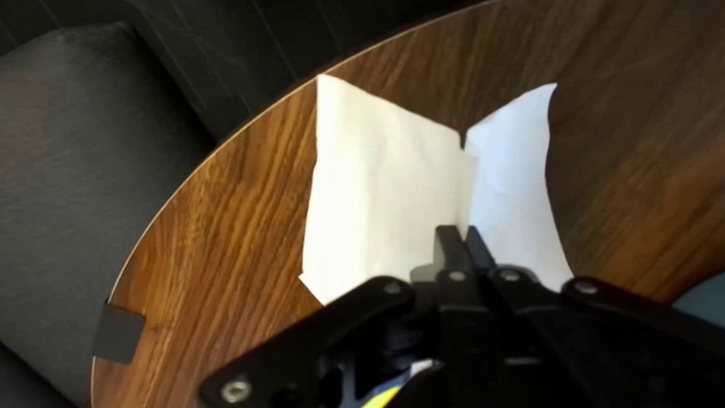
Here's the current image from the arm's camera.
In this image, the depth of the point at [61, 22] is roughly 120.7 cm.
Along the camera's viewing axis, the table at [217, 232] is 28.2 cm out.
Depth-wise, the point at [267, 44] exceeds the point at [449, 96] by 98.2 cm.
